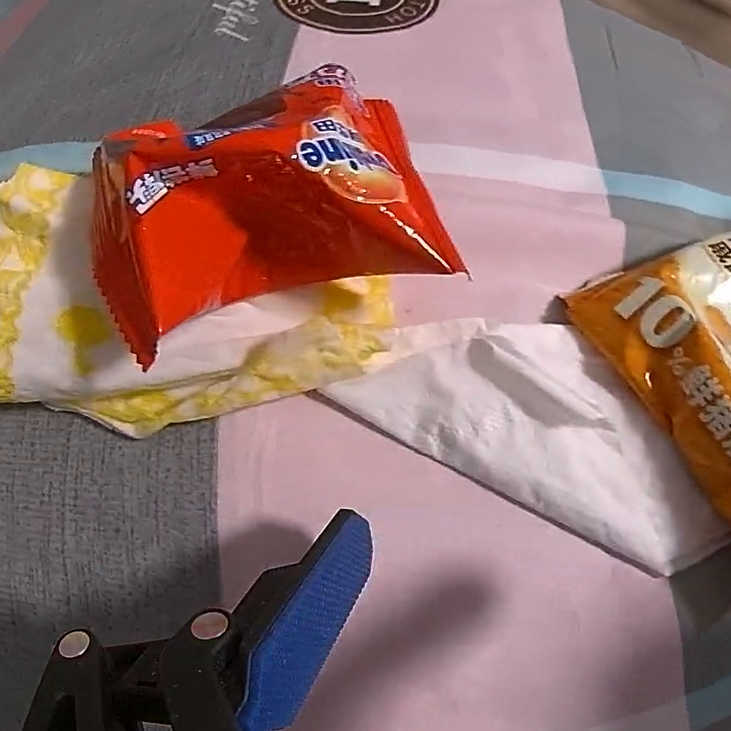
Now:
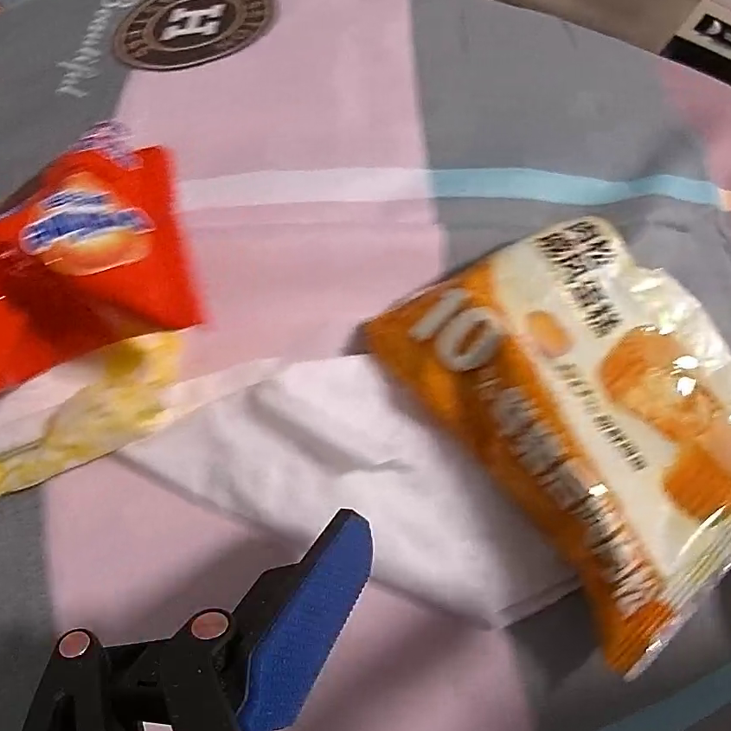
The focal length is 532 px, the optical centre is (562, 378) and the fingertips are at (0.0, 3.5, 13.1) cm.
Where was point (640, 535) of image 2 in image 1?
out of view
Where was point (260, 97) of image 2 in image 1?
[438, 75]
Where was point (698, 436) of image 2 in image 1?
out of view
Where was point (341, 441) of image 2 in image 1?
[560, 397]
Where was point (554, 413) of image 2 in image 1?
out of view
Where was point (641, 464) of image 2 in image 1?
out of view
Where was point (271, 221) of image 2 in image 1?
[463, 191]
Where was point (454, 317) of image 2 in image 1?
[653, 301]
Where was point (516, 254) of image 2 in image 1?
[693, 255]
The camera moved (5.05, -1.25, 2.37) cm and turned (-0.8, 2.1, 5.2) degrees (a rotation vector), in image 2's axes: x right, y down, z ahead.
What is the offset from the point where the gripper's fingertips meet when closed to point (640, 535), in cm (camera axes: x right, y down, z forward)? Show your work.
In image 1: out of view, so can't triangulate
Depth by eye ≈ 13.8 cm
Right of the camera = (x - centre x) · depth / focal length = (640 - 562) · 13.8 / 532 = 2.0 cm
Down from the camera = (y - centre y) · depth / focal length = (535 - 378) · 13.8 / 532 = 4.1 cm
From the fingertips = (right, down, depth) - fingertips = (2.0, 4.1, 13.8) - (0.0, 3.5, 13.1) = (2.0, 0.6, 0.7) cm
Between the fingers? maybe
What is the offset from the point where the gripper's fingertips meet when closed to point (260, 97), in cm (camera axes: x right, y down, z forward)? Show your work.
In image 1: (438, 75)
Lens distortion: too large to triangulate
Depth by eye ≈ 16.6 cm
Right of the camera ≈ -12.0 cm
Down from the camera ≈ -11.2 cm
From the fingertips = (right, down, depth) - fingertips = (-12.0, -11.2, 16.6) - (0.0, 3.5, 13.1) = (-12.0, -14.7, 3.5) cm
Between the fingers? no
